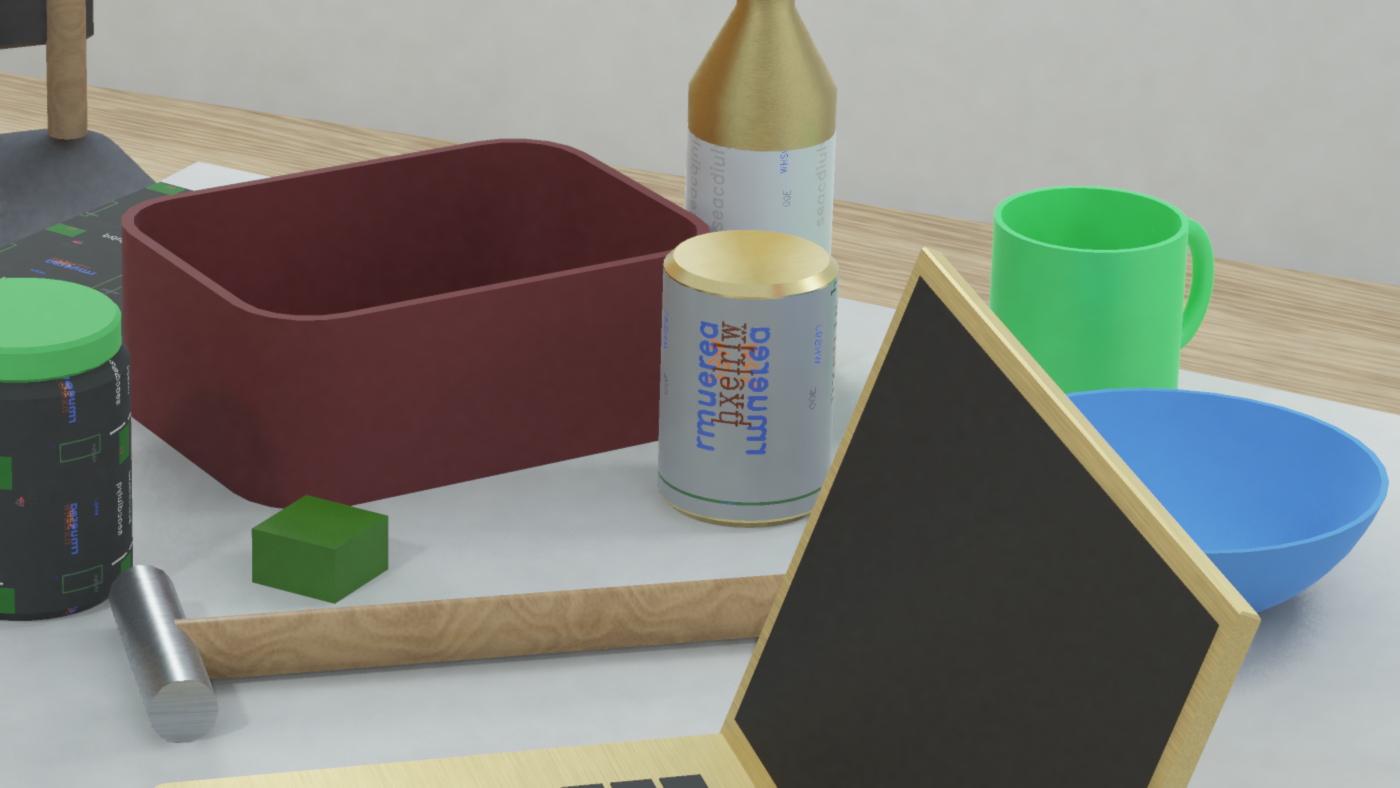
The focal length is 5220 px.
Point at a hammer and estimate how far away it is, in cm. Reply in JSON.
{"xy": [404, 633], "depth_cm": 205.3}
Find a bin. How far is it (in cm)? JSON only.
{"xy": [409, 359], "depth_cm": 220.7}
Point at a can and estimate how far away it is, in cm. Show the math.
Position in the image: (747, 377)
Edges: (743, 527), (752, 230)
Apparent size = √((752 − 743)² + (527 − 230)²) = 297 px
Physical size ≈ 12.7 cm
Distance from the camera = focal length × physical size / apparent size = 5220 × 12.7 / 297 = 223.2 cm
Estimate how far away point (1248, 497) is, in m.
2.204
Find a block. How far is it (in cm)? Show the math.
Position in the image: (320, 549)
Edges: (252, 532), (387, 566)
Apparent size = √((387 − 252)² + (566 − 532)²) = 139 px
Physical size ≈ 5.9 cm
Distance from the camera = focal length × physical size / apparent size = 5220 × 5.9 / 139 = 221.6 cm
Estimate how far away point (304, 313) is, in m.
2.369
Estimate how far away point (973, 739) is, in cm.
179.0
